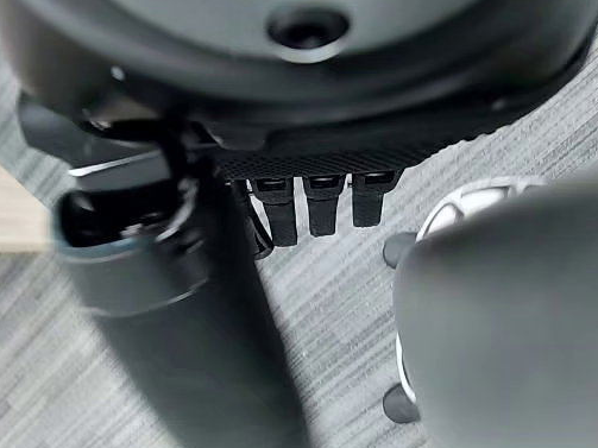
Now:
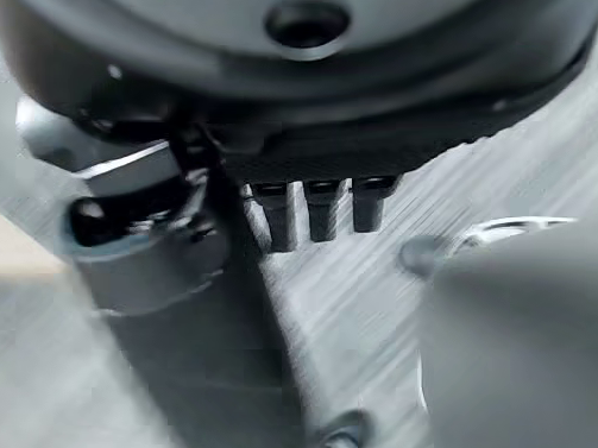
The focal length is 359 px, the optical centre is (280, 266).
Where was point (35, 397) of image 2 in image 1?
[57, 349]
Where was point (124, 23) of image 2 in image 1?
on the gripper
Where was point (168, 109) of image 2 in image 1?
on the gripper
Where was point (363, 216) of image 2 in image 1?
on the gripper
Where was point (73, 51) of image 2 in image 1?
on the gripper
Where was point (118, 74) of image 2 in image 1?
on the gripper
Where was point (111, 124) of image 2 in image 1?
on the gripper
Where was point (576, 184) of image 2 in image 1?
hidden
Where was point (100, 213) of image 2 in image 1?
on the gripper
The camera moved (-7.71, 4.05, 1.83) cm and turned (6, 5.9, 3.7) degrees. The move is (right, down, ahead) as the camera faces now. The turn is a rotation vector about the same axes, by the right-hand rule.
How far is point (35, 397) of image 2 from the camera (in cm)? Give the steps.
In image 1: (57, 349)
Lens distortion: small
Corrected for the turn = (57, 349) rotated by (-6, -5.9, -3.7) degrees = (1, 415)
Shift in x = 1 - 35 = -34 px
Pixels from centre = 1 - 280 = -279 px
Depth = (focal length × move right - pixels from centre × move ahead) / shift = (359 × (-7.71) - (-279) × 1.83) / (-34) = (-2767.89 - (-510.57)) / (-34) = -2257.32 / (-34) = 66.4 cm
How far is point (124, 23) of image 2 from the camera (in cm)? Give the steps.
In image 1: it moves with the camera, so can't triangulate
Estimated depth ≈ 3.6 cm
